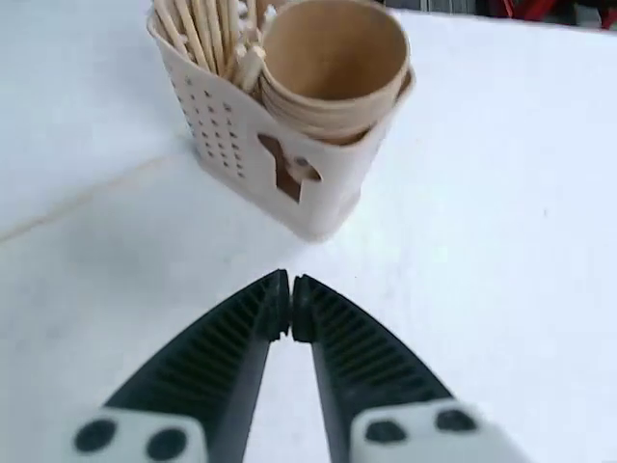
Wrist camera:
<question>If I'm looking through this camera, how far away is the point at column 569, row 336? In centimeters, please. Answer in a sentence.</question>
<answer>In camera coordinates, the point at column 569, row 336 has a depth of 35.1 centimeters.</answer>
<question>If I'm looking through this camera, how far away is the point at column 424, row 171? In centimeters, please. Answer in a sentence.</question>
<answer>In camera coordinates, the point at column 424, row 171 has a depth of 39.9 centimeters.</answer>
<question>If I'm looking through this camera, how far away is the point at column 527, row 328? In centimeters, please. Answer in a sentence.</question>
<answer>In camera coordinates, the point at column 527, row 328 has a depth of 35.2 centimeters.</answer>
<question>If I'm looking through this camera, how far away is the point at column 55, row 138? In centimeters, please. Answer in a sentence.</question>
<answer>In camera coordinates, the point at column 55, row 138 has a depth of 39.4 centimeters.</answer>
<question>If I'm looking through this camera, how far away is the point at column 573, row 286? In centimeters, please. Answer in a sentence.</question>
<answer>In camera coordinates, the point at column 573, row 286 has a depth of 36.6 centimeters.</answer>
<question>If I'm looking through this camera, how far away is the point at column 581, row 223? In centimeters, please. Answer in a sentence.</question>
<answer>In camera coordinates, the point at column 581, row 223 has a depth of 38.9 centimeters.</answer>
